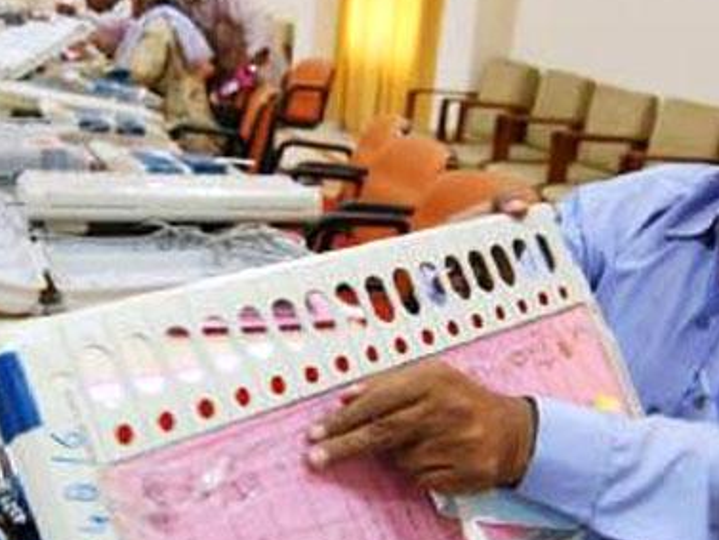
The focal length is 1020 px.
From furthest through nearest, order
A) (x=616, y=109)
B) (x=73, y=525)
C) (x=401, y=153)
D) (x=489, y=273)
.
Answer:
(x=616, y=109) > (x=401, y=153) > (x=489, y=273) > (x=73, y=525)

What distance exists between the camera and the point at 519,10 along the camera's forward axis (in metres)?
6.53

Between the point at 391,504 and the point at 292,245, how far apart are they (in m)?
1.30

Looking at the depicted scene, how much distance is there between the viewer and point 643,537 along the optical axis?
0.81m

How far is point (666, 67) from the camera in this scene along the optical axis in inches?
202

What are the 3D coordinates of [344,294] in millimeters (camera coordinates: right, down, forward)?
(-11, 18, 748)

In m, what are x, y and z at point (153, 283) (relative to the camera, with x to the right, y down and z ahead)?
(-0.34, 0.02, 1.69)

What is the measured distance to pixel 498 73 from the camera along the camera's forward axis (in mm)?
6343

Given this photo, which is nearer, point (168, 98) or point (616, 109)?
point (168, 98)

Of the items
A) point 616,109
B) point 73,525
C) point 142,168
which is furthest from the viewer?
point 616,109

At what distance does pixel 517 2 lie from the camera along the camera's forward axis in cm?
654

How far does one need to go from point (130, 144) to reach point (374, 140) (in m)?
0.74

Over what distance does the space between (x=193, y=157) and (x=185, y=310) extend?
6.79 ft

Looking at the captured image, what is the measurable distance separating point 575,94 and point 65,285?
4367 millimetres

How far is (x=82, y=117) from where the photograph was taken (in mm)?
3066

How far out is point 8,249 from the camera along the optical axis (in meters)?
1.83

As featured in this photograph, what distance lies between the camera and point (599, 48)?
5698 millimetres

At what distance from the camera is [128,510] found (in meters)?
0.58

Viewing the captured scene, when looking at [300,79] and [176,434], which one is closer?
[176,434]

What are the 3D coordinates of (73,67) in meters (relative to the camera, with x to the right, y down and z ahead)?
(-1.31, -0.92, 4.65)

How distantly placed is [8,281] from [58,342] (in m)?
1.12

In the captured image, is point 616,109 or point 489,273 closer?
point 489,273

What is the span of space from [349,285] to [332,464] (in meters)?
0.14
